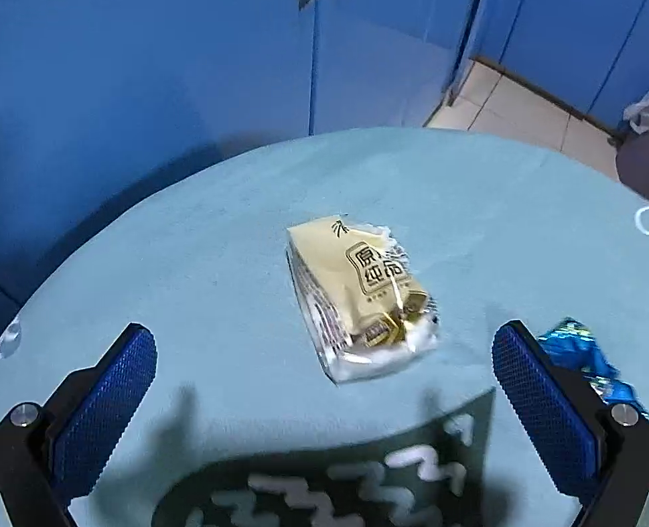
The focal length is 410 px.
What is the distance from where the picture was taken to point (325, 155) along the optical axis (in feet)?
0.824

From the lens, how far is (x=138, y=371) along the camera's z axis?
10.0 centimetres

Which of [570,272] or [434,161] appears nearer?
[570,272]

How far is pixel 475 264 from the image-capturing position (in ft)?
0.701

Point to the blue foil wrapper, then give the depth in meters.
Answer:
(586, 361), 0.160 meters

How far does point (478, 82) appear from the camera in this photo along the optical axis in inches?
50.45

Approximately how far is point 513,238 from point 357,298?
0.365 ft

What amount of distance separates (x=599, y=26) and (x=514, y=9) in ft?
0.998

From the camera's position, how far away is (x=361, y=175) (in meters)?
0.243

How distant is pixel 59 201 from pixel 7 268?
60 millimetres

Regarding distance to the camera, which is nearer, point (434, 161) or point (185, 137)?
point (434, 161)

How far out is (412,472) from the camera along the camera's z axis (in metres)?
0.159

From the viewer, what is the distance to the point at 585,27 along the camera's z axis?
3.182 feet

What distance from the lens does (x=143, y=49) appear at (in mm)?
219

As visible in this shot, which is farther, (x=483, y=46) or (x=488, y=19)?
(x=483, y=46)

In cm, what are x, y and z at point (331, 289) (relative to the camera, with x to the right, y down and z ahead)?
(0.3, 1.1, 18.0)

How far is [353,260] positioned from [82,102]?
18.5cm

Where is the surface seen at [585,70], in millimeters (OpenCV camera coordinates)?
(894, -627, 1087)
